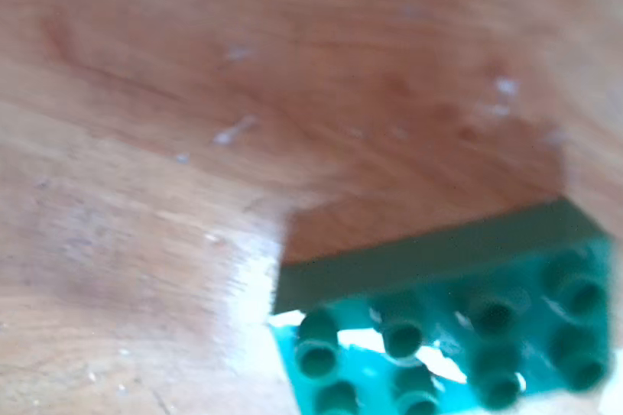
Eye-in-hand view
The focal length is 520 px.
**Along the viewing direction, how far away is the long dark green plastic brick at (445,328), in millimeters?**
96 mm.

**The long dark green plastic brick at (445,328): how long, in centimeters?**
6.0 cm.

